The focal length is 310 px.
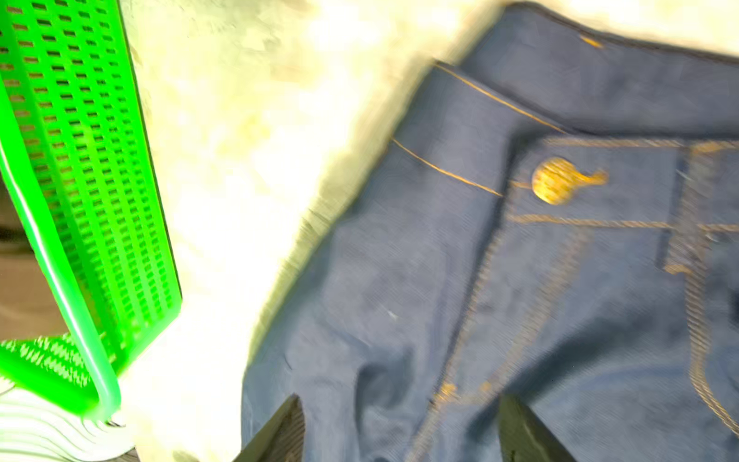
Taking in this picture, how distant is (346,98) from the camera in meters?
0.198

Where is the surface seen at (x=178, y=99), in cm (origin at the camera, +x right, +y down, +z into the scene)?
(-14.4, -9.4, 25.3)

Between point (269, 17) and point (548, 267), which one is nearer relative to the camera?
point (548, 267)

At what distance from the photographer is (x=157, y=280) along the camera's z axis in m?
0.301

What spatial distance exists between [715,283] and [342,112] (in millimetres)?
228

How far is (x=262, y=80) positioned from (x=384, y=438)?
10.94 inches

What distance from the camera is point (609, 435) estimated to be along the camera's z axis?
0.202 metres

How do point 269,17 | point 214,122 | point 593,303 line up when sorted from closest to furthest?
point 593,303, point 269,17, point 214,122

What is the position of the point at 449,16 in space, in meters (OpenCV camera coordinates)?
(0.043, -0.105, 0.160)

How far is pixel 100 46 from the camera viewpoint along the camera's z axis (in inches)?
8.99

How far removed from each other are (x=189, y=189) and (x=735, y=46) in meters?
0.353

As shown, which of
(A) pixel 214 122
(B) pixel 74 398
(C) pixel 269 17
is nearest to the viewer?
(C) pixel 269 17

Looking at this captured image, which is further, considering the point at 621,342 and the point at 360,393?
the point at 360,393

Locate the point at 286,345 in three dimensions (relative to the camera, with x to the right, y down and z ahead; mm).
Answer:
(-67, 89, 264)

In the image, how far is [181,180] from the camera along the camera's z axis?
0.284 meters

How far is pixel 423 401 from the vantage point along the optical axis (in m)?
0.243

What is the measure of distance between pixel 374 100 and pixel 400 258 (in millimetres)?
95

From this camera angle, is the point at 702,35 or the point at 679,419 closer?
the point at 702,35

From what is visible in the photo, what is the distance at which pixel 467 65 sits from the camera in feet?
0.535

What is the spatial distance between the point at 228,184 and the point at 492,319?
0.738ft

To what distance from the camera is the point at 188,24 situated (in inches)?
8.90

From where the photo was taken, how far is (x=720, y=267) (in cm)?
14.4
